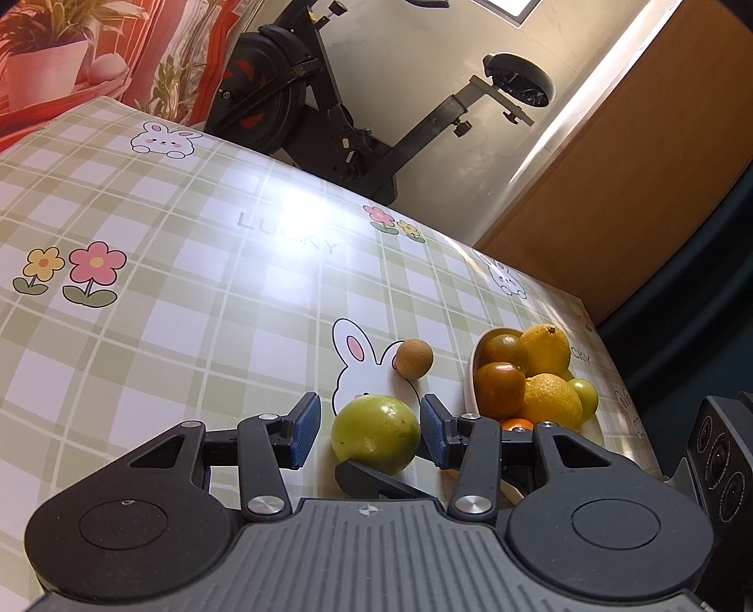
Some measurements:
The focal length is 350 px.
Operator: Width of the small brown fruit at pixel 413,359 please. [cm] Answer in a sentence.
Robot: I'd put it at 2.6 cm.
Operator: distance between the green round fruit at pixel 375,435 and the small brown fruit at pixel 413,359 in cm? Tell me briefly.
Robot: Close to 9.4 cm.
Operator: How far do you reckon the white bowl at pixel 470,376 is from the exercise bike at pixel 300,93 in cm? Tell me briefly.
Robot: Close to 97.5 cm.
